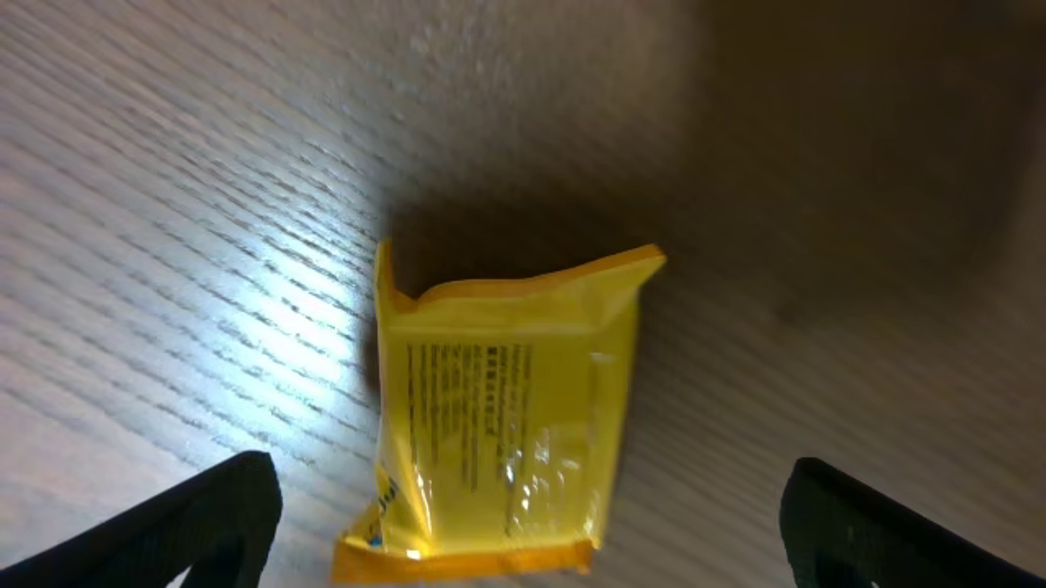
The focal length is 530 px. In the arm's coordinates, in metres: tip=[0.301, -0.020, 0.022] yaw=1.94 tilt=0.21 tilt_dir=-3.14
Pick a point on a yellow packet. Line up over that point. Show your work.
Yellow packet: at (507, 350)
Going straight down, the gripper lands at: (519, 460)
Gap right in the picture ≈ -0.002 m
Gap up in the picture ≈ 0.023 m
Picture right, in the arm's axes = (cos(yaw), sin(yaw)) = (cos(1.94), sin(1.94)) = (-0.361, 0.933)
Picture up, in the arm's axes = (-sin(yaw), cos(yaw)) = (-0.933, -0.361)
Move = gap right × picture right + gap up × picture up = -0.002 × (-0.361, 0.933) + 0.023 × (-0.933, -0.361) = (-0.021, -0.010) m
New position = tip + move = (0.301, -0.020) + (-0.021, -0.010) = (0.280, -0.030) m
Distance to move = √((-0.021)² + (-0.010)²) = 0.023 m
Lined up before the move (within 0.02 m)? 0.023 ≥ 0.02, so no
